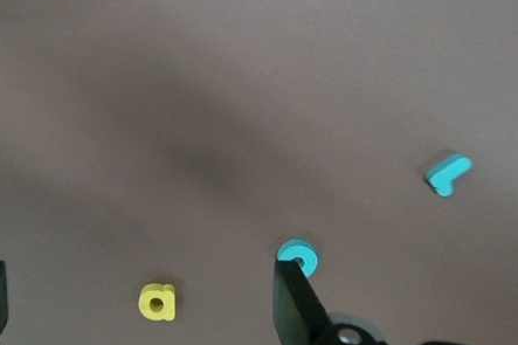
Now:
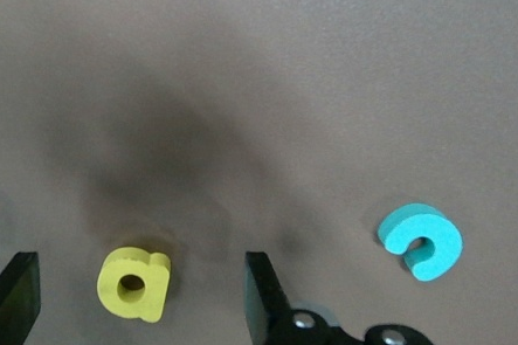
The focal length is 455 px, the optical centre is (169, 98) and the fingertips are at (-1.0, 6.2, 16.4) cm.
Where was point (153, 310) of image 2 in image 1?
[170, 314]
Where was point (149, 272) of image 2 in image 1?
[164, 295]
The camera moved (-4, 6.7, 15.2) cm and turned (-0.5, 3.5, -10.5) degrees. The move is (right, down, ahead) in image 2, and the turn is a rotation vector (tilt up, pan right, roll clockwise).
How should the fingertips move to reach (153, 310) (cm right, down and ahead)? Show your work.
In image 1: (170, 314)
Lens distortion: small
With the camera's turn undone = (170, 314) rotated by (0.5, -3.5, 10.5) degrees = (103, 304)
Shift in x = 103 - 153 = -50 px
Pixels from centre = 103 - 169 = -66 px
Depth = (focal length × move right - pixels from centre × move ahead) / shift = (455 × (-4) - (-66) × 15.2) / (-50) = (-1820 - (-1003.2)) / (-50) = -816.8 / (-50) = 16.3 cm
Right of the camera = (x - centre x) × depth / focal length = (153 - 169) × 16.3 / 455 = -0.6 cm
Down from the camera = (y - centre y) × depth / focal length = (310 - 98) × 16.3 / 455 = 7.6 cm
Offset = (right, down, depth) - fingertips = (-0.6, 7.6, 16.3) - (-1.0, 6.2, 16.4) = (0.4, 1.4, -0.1) cm
Would closing now pinch that exact spot? maybe
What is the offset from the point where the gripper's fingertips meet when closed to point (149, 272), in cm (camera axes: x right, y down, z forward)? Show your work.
In image 1: (164, 295)
Lens distortion: small
With the camera's turn undone = (164, 295) rotated by (0.5, -3.5, 10.5) degrees = (101, 285)
Shift in x = 101 - 149 = -48 px
Pixels from centre = 101 - 169 = -68 px
Depth = (focal length × move right - pixels from centre × move ahead) / shift = (455 × (-4) - (-68) × 15.2) / (-48) = (-1820 - (-1033.6)) / (-48) = -786.4 / (-48) = 16.4 cm
Right of the camera = (x - centre x) × depth / focal length = (149 - 169) × 16.4 / 455 = -0.7 cm
Down from the camera = (y - centre y) × depth / focal length = (272 - 98) × 16.4 / 455 = 6.3 cm
Offset = (right, down, depth) - fingertips = (-0.7, 6.3, 16.4) - (-1.0, 6.2, 16.4) = (0.3, 0.1, 0.0) cm
Would closing now pinch that exact spot? yes
